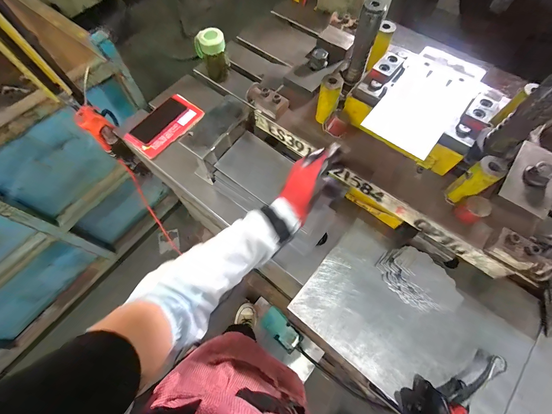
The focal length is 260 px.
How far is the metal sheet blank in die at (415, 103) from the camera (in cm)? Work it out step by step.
Endpoints: (458, 58), (394, 145)
Physical size ≈ 19.8 cm
Apparent size = √((458 - 394)² + (145 - 58)²) = 108 px
Depth = focal length · physical size / apparent size = 260 · 19.8 / 108 = 47.7 cm
